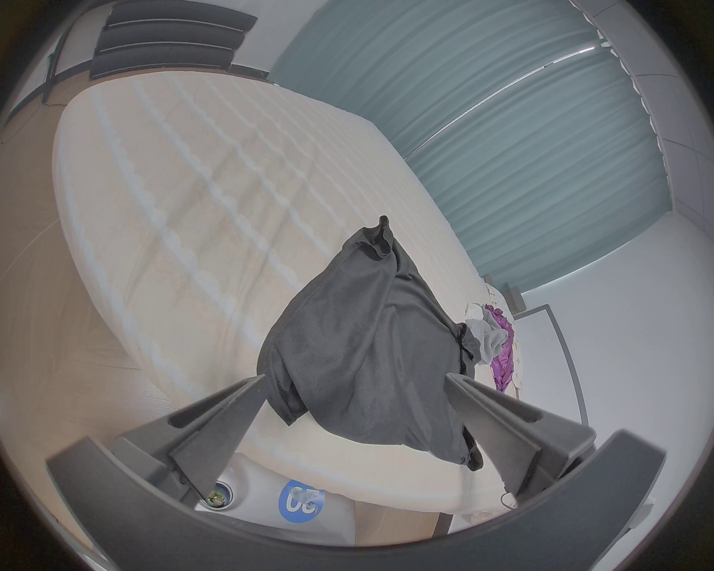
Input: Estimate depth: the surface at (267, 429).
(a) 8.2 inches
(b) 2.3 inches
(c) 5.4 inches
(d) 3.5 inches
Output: c
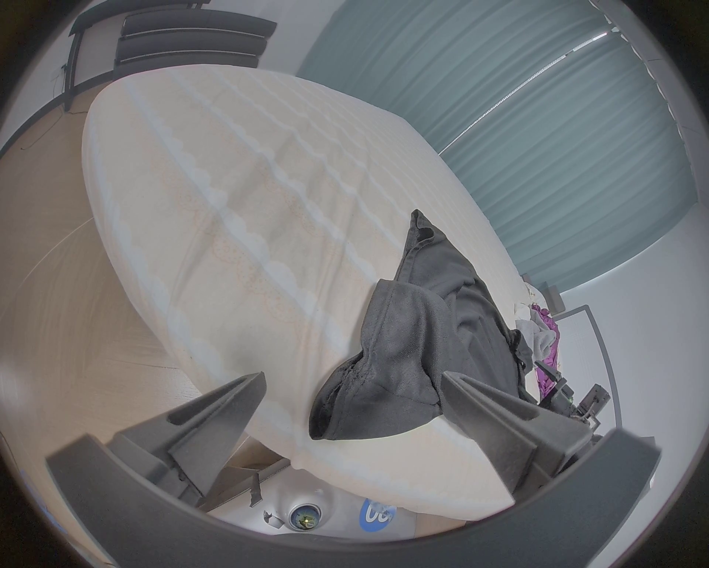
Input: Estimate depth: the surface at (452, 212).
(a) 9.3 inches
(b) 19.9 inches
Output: b
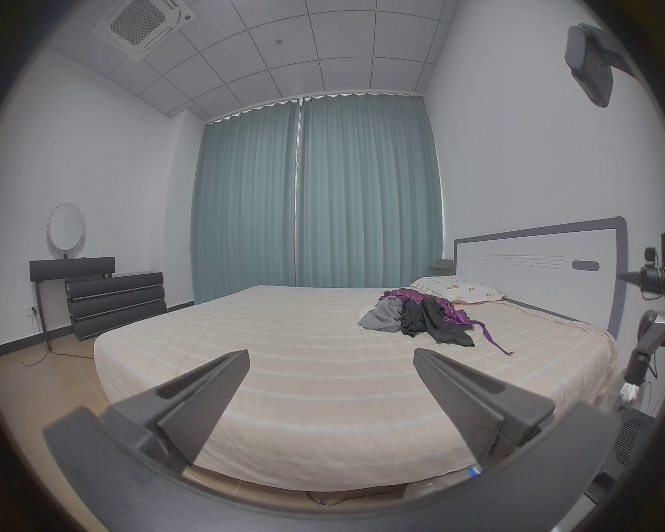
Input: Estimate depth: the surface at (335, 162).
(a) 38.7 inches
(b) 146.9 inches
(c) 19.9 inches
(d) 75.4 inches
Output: d
